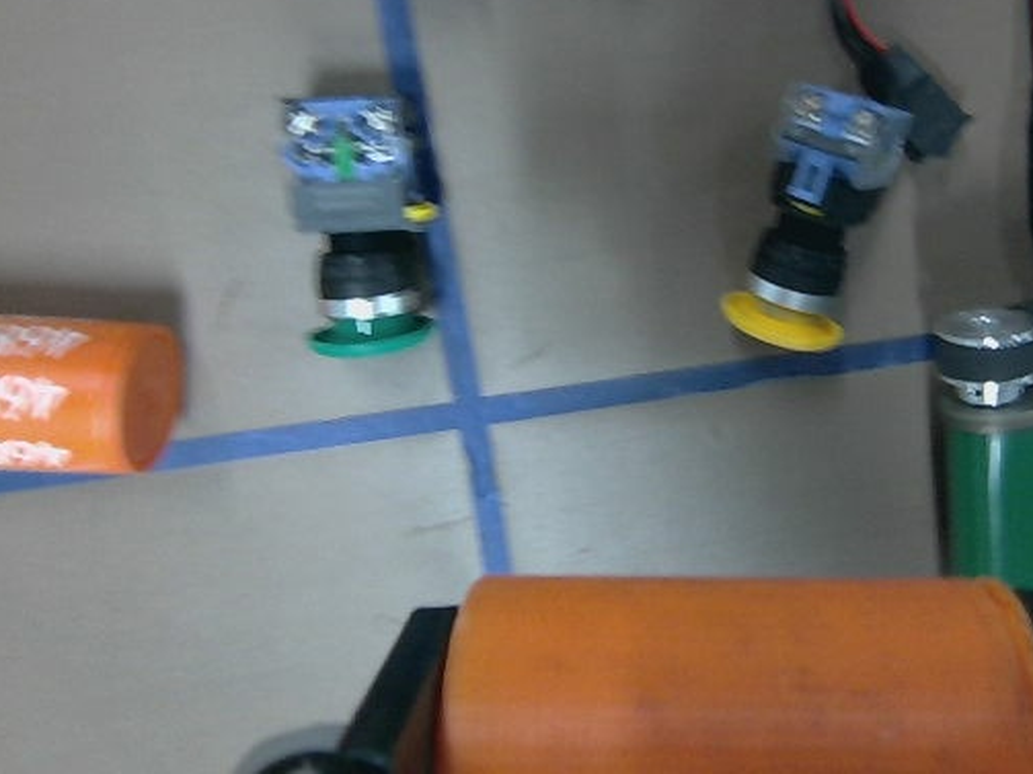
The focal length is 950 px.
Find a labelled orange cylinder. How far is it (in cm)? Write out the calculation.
Position in the image: (83, 389)
Edge pixels: (86, 321), (86, 471)
Apparent size = 471 − 321 = 150 px
Actual size ≈ 4.4 cm
Distance from the camera = focal length × actual size / apparent size = 950 × 4.4 / 150 = 27.9 cm
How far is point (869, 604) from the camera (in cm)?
13.3
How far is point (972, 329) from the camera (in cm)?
26.3
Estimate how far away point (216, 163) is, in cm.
29.9
